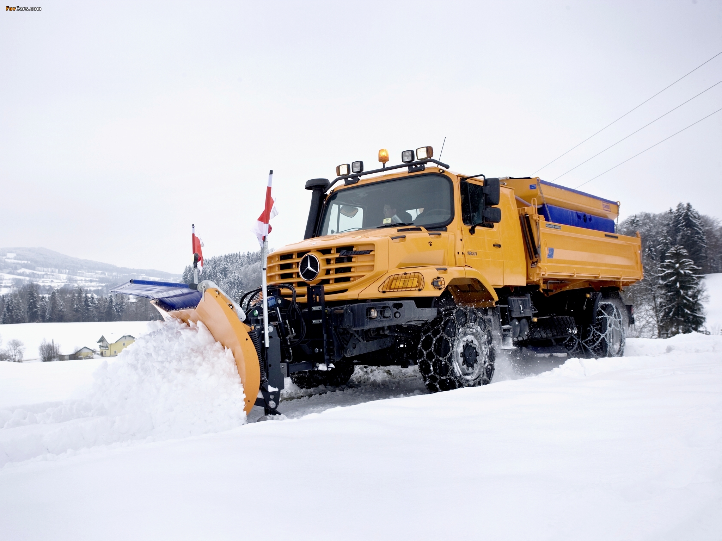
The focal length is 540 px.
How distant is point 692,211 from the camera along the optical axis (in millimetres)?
50250

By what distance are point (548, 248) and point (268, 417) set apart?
4905mm

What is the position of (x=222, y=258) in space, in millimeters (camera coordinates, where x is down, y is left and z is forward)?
(-1707, 19421, 75625)

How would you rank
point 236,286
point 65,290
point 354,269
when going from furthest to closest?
point 65,290
point 236,286
point 354,269

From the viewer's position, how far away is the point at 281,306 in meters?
5.62

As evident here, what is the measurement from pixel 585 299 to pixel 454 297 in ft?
13.7

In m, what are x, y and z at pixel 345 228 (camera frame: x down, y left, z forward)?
(-0.56, 0.20, 7.05)

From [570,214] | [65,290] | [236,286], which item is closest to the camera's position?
[570,214]

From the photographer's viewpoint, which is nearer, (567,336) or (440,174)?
(440,174)

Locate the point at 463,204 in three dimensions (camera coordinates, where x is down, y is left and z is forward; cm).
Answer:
(-82, -126, 663)

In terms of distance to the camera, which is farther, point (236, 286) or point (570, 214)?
point (236, 286)

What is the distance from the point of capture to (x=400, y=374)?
874cm

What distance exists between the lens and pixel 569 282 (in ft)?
29.7

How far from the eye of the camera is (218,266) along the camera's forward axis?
6856 cm

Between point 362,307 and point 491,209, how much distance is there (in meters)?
2.33

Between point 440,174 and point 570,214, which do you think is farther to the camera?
point 570,214

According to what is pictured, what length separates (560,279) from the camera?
852 centimetres

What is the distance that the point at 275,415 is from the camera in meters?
4.86

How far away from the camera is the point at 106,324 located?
58812 mm

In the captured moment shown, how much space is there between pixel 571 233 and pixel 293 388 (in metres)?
4.96

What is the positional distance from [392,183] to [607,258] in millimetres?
5098

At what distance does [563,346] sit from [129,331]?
52.8m

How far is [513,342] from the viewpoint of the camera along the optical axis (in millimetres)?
8742
